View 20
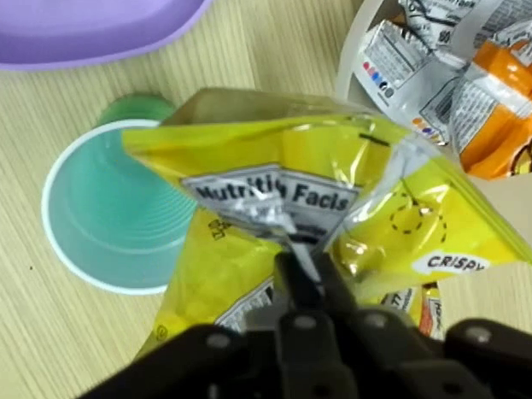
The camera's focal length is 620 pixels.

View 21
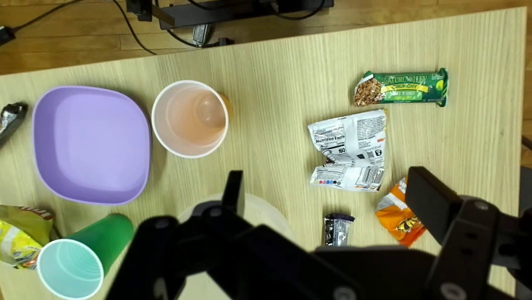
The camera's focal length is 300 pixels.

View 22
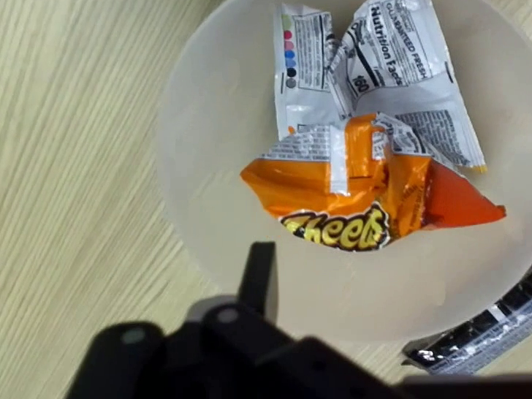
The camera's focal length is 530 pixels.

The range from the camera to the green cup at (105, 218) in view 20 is 347 mm.
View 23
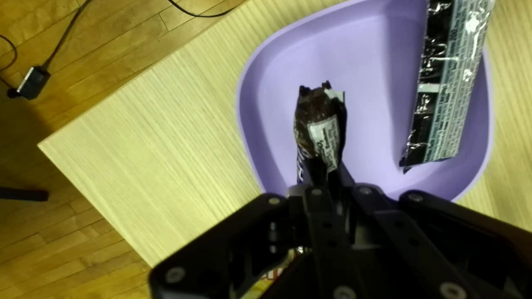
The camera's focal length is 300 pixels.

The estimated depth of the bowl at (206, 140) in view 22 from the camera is 312 mm.
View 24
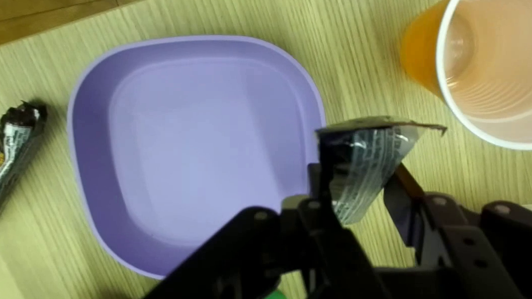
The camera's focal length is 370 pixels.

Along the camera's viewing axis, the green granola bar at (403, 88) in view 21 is 426 mm out.
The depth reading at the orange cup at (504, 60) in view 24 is 231 mm.
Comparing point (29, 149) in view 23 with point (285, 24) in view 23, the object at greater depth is point (29, 149) in view 23.
